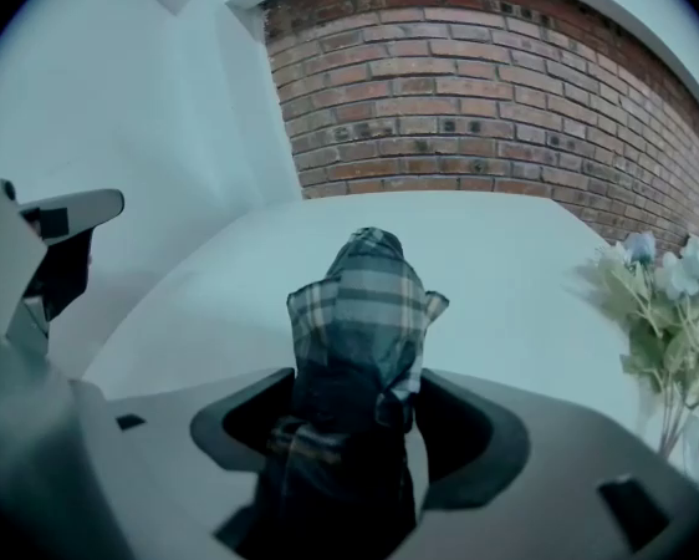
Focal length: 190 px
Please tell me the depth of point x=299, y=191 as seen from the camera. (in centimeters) Close to 65.5 centimeters.
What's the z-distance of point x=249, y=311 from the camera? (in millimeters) That's 178 millimeters.
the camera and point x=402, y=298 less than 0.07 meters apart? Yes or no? no
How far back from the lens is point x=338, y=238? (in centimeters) Approximately 26.4 centimeters.
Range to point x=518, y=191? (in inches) The camera is 18.5 inches from point x=518, y=191.
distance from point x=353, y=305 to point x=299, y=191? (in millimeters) Approximately 688 millimeters.
